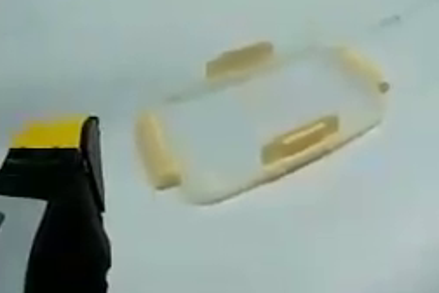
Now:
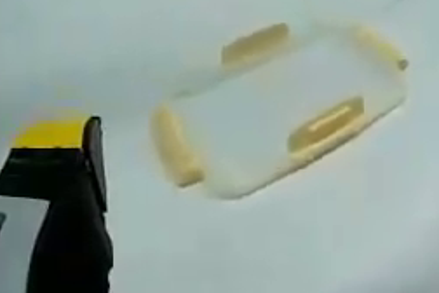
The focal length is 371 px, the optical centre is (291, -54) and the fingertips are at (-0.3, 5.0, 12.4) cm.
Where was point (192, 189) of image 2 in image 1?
[169, 192]
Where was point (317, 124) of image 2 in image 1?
[291, 138]
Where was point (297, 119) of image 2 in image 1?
[271, 132]
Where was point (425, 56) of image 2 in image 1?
[408, 81]
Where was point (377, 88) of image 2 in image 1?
[355, 108]
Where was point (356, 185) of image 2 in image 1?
[325, 200]
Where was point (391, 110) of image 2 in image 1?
[367, 130]
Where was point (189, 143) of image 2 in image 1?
[169, 148]
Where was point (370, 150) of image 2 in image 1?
[344, 167]
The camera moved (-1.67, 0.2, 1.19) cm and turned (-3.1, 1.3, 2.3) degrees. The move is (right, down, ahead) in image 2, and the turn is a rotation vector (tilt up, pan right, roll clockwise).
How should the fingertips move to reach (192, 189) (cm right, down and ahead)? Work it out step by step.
In image 1: (169, 192)
Lens distortion: too large to triangulate
Depth ~ 19.7 cm
Right of the camera ~ -6.5 cm
Down from the camera ~ 15.8 cm
From the fingertips = (right, down, depth) - fingertips = (-6.5, 15.8, 19.7) - (-0.3, 5.0, 12.4) = (-6.2, 10.8, 7.3) cm
Would the fingertips close on that exact spot? no
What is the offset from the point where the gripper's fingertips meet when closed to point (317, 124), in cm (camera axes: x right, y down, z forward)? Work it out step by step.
In image 1: (291, 138)
Lens distortion: too large to triangulate
Depth ~ 21.4 cm
Right of the camera ~ 1.6 cm
Down from the camera ~ 11.2 cm
From the fingertips = (right, down, depth) - fingertips = (1.6, 11.2, 21.4) - (-0.3, 5.0, 12.4) = (1.9, 6.2, 9.0) cm
Would the fingertips close on that exact spot? no
